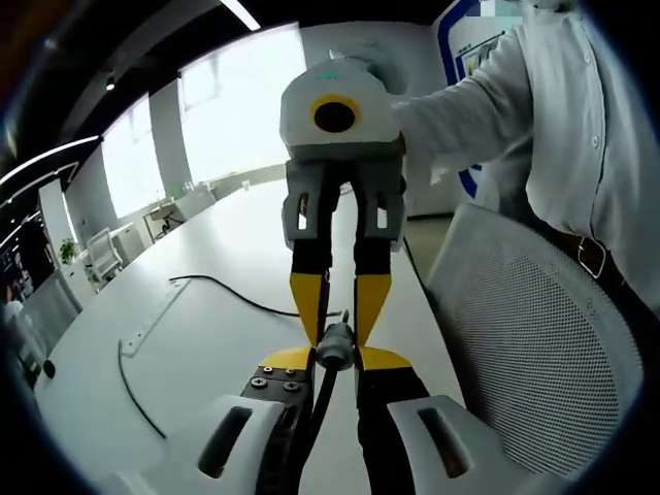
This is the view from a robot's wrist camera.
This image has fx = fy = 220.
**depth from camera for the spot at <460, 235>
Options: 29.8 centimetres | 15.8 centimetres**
29.8 centimetres

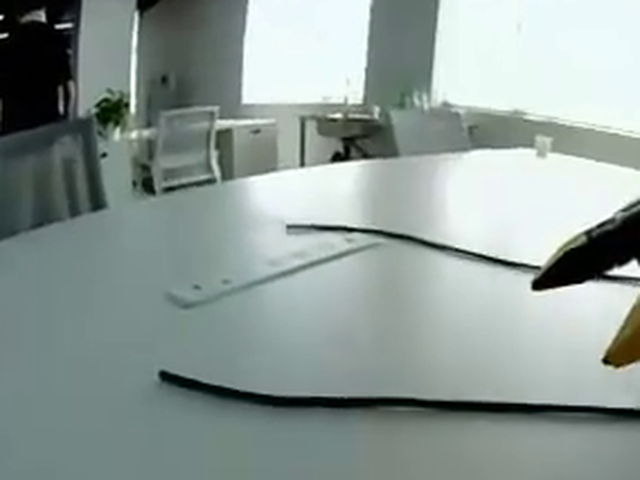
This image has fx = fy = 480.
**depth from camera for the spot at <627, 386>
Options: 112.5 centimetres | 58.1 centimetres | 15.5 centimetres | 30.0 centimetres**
30.0 centimetres

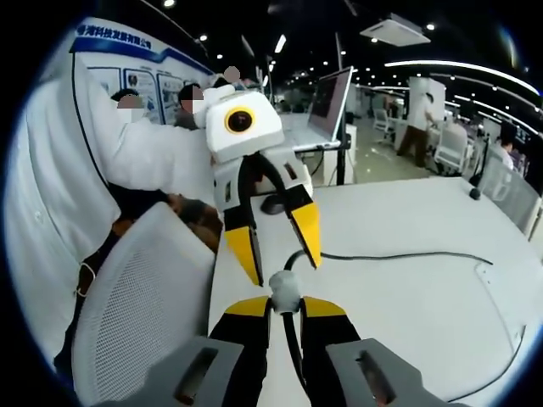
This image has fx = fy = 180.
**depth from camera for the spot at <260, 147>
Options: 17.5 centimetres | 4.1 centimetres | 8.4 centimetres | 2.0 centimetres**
17.5 centimetres

